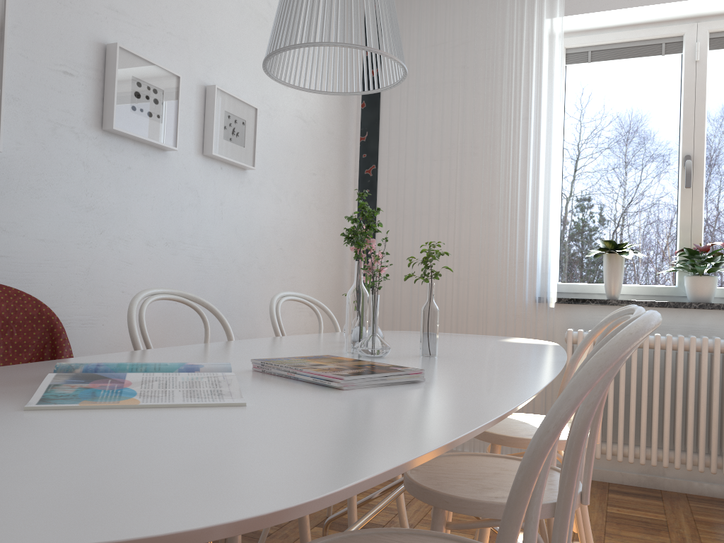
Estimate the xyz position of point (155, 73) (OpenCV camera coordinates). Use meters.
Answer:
(-0.70, -0.71, 2.13)

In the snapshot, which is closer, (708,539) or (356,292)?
(356,292)

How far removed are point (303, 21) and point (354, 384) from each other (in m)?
0.66

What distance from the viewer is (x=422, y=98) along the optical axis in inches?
141

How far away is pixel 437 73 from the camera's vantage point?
3.54m

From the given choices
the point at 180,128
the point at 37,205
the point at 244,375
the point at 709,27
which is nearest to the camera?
the point at 244,375

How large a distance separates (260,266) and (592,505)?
6.09 feet

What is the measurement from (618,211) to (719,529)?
5.49 feet

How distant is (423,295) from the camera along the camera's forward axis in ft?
11.7

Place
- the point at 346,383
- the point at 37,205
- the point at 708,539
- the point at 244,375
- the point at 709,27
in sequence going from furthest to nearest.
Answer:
the point at 709,27, the point at 708,539, the point at 37,205, the point at 244,375, the point at 346,383

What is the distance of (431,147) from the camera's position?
11.6 ft

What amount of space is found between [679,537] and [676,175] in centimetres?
187

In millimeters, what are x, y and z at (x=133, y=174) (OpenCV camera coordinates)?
(-770, -362, 2110)

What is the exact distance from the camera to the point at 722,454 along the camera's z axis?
113 inches

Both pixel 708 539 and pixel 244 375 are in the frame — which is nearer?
pixel 244 375

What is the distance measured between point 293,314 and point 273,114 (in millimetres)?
982

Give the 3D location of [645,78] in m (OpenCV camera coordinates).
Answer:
(1.56, -1.12, 3.44)

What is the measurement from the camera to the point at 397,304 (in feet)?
11.9

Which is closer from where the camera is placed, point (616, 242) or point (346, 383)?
point (346, 383)

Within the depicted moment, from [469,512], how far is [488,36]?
2861 mm

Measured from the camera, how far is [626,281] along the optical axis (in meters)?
3.45

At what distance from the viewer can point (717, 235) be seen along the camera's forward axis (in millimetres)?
3284

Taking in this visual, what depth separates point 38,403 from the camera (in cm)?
77
